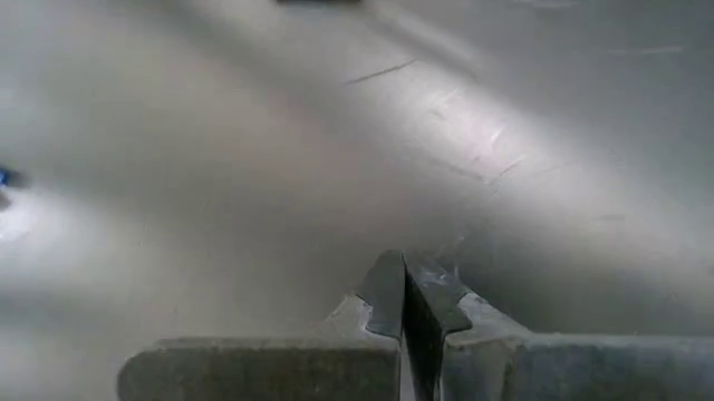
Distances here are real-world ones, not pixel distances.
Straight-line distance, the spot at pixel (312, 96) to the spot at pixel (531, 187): 9 centimeters.
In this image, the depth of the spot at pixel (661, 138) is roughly 12 centimeters.
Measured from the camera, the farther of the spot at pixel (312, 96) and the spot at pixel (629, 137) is the spot at pixel (312, 96).
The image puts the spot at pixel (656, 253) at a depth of 11 centimeters.
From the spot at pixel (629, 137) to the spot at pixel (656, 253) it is 4 centimeters.
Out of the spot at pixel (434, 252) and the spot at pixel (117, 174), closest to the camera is the spot at pixel (434, 252).
